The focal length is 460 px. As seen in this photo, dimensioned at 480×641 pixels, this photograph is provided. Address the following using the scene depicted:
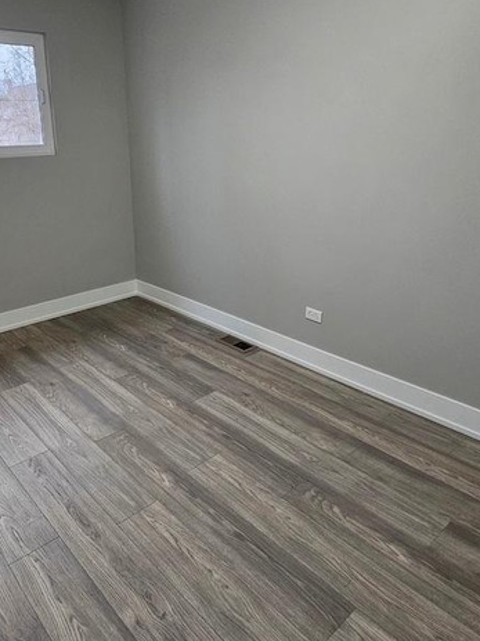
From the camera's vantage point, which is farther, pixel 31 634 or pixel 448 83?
pixel 448 83

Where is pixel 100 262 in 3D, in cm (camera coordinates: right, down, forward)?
(-128, -54, 403)

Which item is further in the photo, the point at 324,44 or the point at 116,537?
the point at 324,44

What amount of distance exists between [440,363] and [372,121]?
130 centimetres

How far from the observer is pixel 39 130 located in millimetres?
3365

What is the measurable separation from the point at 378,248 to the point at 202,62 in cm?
179

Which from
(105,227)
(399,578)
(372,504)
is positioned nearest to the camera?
(399,578)

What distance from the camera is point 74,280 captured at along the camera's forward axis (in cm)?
388

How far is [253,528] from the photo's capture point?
6.18ft

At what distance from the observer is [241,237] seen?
3.29m

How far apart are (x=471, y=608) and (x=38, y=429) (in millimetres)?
1961

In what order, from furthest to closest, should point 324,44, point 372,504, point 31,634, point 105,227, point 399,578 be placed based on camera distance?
point 105,227 > point 324,44 > point 372,504 > point 399,578 > point 31,634

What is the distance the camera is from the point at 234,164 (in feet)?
10.4

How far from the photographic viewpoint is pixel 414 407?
2690 millimetres

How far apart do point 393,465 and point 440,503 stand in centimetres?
25

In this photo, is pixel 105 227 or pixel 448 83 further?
pixel 105 227

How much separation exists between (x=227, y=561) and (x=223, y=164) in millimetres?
2472

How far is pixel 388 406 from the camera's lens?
2742 millimetres

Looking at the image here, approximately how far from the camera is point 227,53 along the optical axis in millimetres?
2934

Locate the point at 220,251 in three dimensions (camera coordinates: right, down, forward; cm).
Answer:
(-17, -54, 347)

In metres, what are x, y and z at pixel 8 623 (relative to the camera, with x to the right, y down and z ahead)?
(-0.74, 0.94, 1.46)

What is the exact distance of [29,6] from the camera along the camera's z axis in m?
3.01

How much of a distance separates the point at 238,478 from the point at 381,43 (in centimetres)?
219
